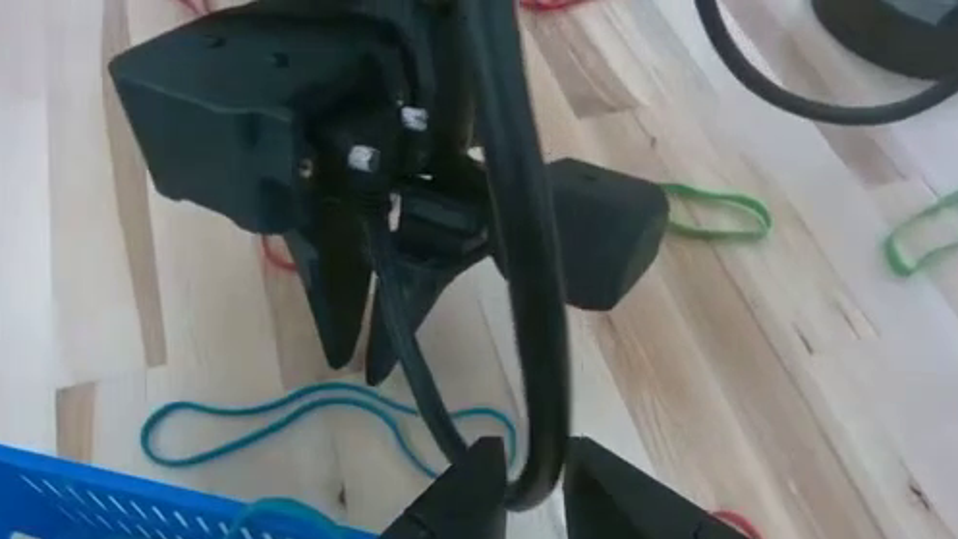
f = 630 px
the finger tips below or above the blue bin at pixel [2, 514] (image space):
above
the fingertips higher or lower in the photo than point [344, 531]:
higher
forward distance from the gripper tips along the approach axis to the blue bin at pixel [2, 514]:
0.071m
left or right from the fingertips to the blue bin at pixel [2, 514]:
left
